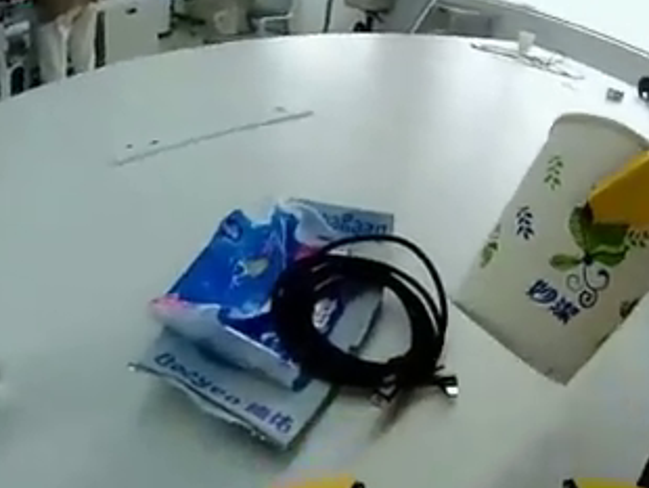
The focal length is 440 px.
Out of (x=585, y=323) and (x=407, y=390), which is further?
(x=407, y=390)

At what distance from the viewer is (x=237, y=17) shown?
119.84 inches

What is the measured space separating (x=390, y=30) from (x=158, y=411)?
5.678 ft

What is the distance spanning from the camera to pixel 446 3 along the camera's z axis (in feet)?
8.085

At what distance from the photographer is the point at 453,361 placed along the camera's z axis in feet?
0.870

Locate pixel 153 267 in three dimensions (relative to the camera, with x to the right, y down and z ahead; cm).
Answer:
(-13.8, 1.5, 33.5)

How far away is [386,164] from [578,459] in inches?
14.67

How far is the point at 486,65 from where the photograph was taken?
1.090 m

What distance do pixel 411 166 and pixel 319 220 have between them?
20.9 cm

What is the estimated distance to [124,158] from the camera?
19.37 inches

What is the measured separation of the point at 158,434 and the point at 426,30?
2.478m

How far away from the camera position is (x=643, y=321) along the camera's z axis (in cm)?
29.5

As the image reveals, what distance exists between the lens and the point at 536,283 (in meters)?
0.122

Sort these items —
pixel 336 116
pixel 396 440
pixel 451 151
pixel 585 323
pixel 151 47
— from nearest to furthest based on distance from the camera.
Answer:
pixel 585 323
pixel 396 440
pixel 451 151
pixel 336 116
pixel 151 47

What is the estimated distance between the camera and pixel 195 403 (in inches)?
9.38

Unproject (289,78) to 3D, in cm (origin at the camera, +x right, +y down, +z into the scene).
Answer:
(-7.8, -29.7, 77.1)

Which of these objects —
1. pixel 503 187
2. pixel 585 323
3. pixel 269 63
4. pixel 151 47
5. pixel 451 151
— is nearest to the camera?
pixel 585 323

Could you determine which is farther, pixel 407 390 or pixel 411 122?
pixel 411 122

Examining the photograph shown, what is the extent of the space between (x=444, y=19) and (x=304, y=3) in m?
1.341

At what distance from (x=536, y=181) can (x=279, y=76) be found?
0.729 metres

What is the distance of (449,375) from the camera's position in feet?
0.799

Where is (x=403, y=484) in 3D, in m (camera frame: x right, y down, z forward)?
(0.034, 0.121, 0.198)

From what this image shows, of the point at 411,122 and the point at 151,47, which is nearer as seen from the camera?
the point at 411,122
